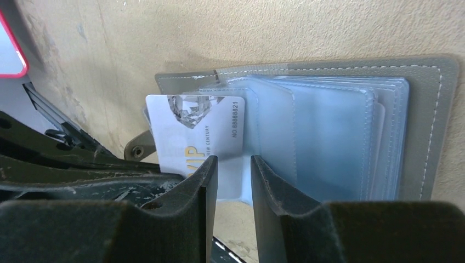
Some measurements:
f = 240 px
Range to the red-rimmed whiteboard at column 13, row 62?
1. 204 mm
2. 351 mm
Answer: 2
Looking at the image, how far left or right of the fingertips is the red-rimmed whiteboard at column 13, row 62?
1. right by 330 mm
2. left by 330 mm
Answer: 2
